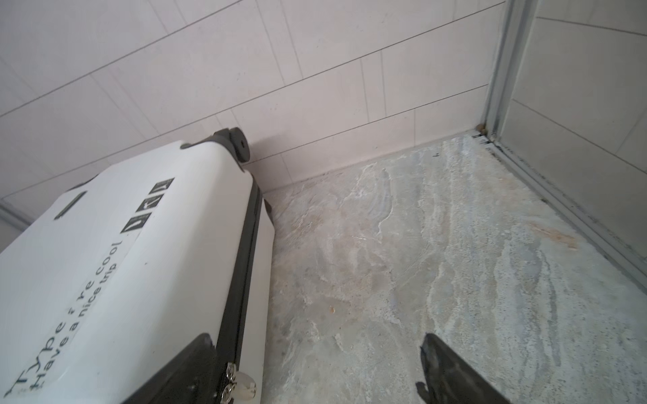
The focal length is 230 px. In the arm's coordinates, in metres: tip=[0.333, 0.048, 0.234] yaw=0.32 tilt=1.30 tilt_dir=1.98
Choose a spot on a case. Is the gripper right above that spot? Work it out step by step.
Case: at (140, 262)
Where the gripper would land: below the picture
Gap right in the picture ≈ -0.154 m
Gap up in the picture ≈ 0.084 m
Picture right, in the arm's axes = (cos(yaw), sin(yaw)) = (cos(0.32), sin(0.32)) = (0.949, 0.315)
Picture up, in the arm's axes = (-sin(yaw), cos(yaw)) = (-0.315, 0.949)
Move = gap right × picture right + gap up × picture up = -0.154 × (0.949, 0.315) + 0.084 × (-0.315, 0.949) = (-0.173, 0.031) m
New position = tip + move = (0.333, 0.048) + (-0.173, 0.031) = (0.160, 0.079) m
Distance to move = √((-0.173)² + 0.031²) = 0.176 m
Lined up (within 0.02 m)? 0.176 ≥ 0.02, so no
